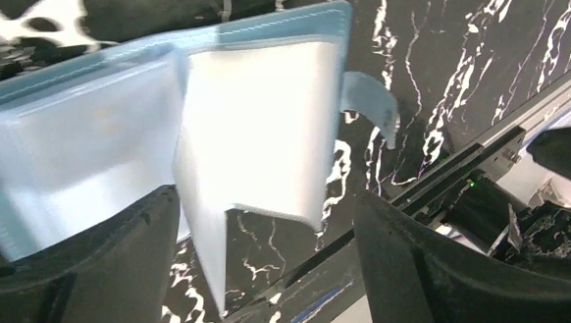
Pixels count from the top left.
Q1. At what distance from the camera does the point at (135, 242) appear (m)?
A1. Around 0.10 metres.

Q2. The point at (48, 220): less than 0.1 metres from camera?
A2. No.

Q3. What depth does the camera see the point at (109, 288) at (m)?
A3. Around 0.09 metres.

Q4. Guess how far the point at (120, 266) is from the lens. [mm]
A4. Around 93 millimetres.

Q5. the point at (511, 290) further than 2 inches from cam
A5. Yes.

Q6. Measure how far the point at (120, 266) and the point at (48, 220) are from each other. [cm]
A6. Around 9 centimetres.

